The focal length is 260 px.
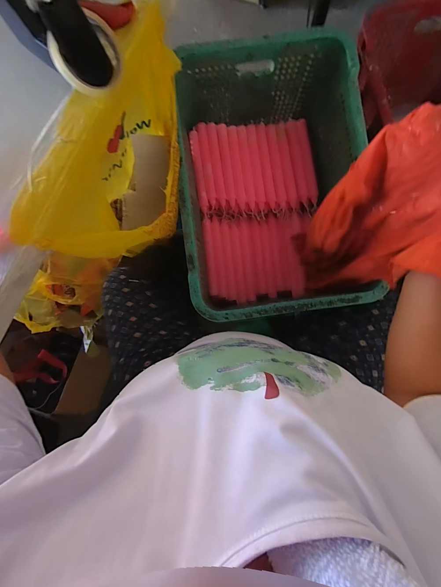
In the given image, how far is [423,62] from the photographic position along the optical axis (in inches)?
25.71

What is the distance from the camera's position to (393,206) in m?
0.333

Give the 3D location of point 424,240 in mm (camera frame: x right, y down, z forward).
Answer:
(234, -60, 301)

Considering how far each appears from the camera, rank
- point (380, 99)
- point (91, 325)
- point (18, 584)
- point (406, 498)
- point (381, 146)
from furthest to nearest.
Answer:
point (91, 325), point (380, 99), point (381, 146), point (406, 498), point (18, 584)

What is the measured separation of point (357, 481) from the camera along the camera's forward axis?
0.513 ft

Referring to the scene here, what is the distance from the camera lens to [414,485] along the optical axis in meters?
0.178

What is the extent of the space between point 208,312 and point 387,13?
0.716 metres

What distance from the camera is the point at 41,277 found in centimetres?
69.0

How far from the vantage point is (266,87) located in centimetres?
59.3

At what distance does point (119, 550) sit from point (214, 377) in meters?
0.118

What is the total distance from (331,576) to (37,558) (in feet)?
0.487

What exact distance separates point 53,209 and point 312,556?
0.451m

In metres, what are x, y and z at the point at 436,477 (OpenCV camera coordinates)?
(0.148, 0.126, 0.181)

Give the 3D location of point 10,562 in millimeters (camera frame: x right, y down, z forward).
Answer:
(-108, 139, 136)

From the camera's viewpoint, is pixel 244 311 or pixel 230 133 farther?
pixel 230 133

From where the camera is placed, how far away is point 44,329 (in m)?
0.693

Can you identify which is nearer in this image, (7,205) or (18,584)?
(18,584)

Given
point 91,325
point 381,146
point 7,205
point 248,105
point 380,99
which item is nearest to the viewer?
point 381,146

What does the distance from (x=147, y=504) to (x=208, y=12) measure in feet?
5.994

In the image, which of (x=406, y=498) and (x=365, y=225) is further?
(x=365, y=225)

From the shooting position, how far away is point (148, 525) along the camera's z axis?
153 mm

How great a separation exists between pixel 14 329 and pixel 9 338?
43 millimetres

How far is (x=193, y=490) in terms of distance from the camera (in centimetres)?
16.6
